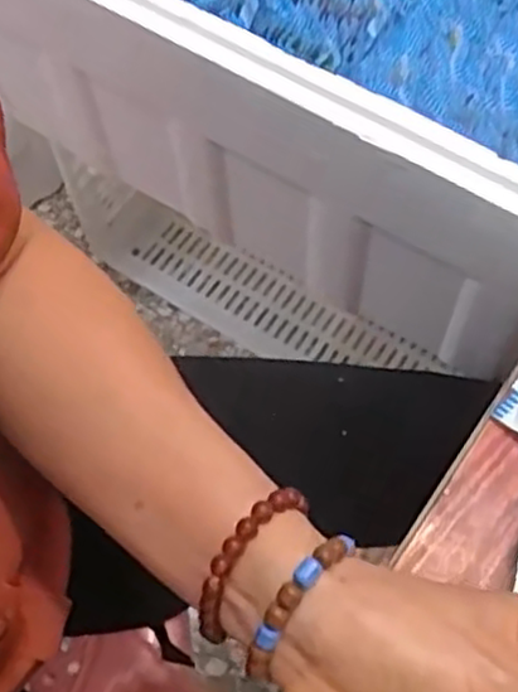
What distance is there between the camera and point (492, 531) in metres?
0.389

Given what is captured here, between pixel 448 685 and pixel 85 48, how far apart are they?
0.501 meters

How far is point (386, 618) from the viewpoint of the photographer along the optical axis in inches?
10.72

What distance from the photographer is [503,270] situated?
0.524 metres

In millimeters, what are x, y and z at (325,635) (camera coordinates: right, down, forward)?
(22, 95, 271)

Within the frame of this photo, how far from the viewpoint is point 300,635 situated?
0.276 meters

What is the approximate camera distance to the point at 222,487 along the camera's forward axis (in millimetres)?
306

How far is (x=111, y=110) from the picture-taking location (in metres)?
0.644

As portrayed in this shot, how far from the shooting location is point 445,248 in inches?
21.15

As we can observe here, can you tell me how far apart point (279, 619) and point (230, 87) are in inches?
14.40

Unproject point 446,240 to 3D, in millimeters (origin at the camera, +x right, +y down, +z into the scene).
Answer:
(122, -68, 529)

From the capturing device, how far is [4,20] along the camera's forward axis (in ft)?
2.095

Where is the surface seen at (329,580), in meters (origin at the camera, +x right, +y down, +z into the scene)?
(0.024, 0.080, 0.280)

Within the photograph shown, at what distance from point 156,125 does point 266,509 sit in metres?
0.405

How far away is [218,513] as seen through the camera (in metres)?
0.303
